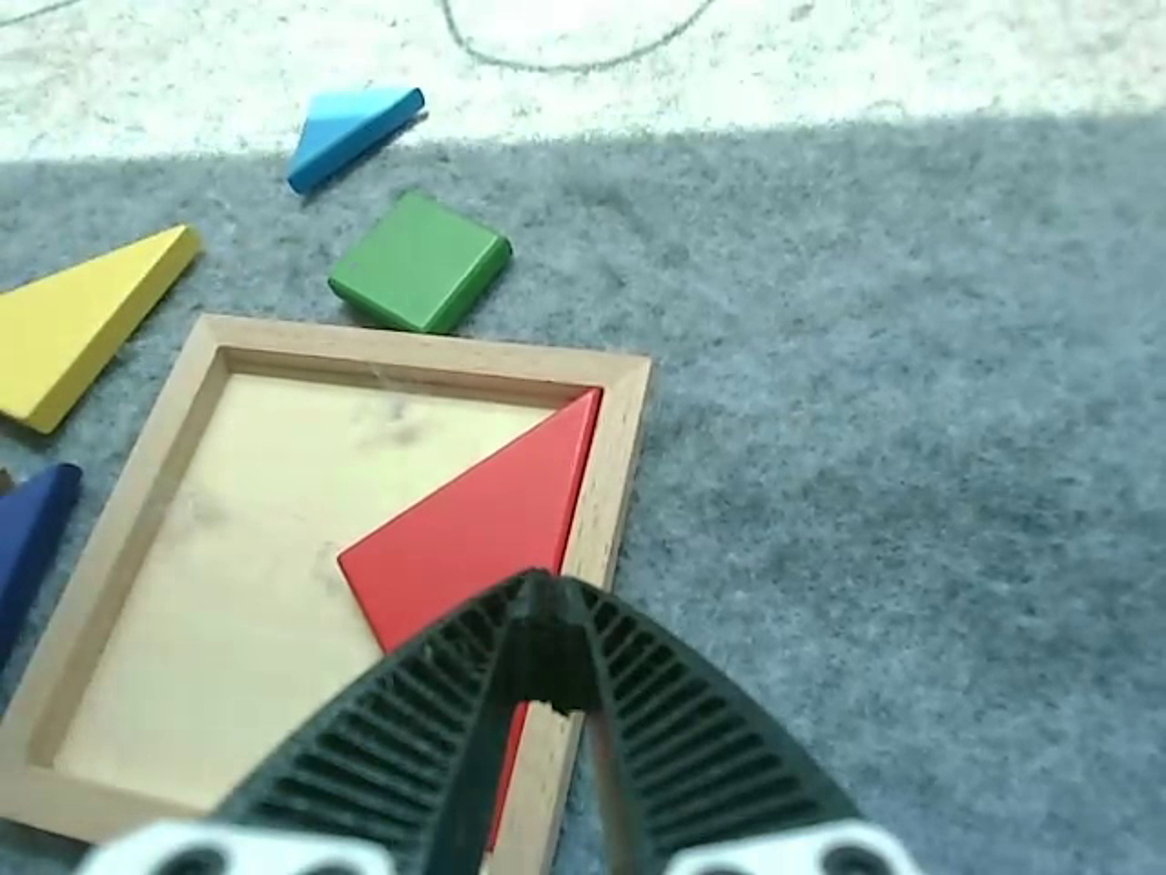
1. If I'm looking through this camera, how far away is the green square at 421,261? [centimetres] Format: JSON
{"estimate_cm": 21.1}
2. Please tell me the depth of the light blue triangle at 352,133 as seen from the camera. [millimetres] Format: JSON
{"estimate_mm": 238}
